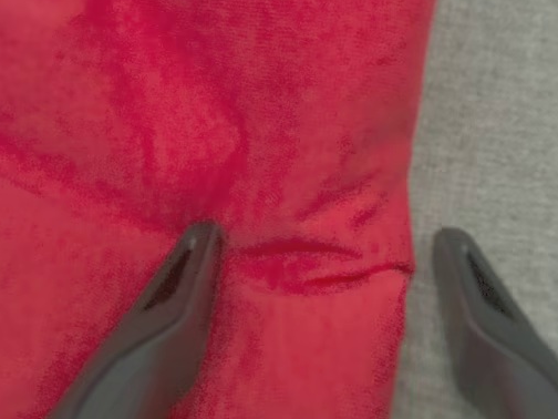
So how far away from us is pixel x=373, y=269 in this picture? Roughly 9.3 centimetres.
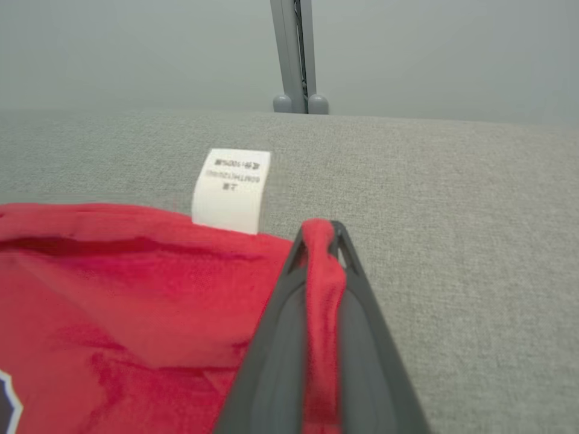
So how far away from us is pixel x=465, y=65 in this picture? Roughly 44.0 centimetres.
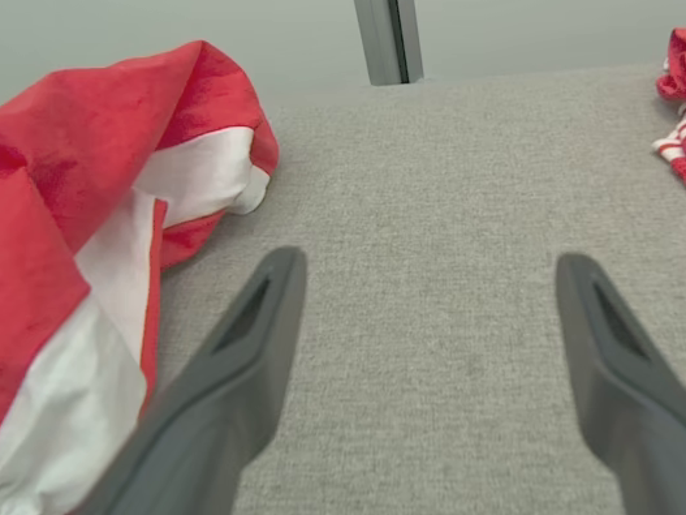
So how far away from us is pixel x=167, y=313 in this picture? Roughly 26.2 centimetres.
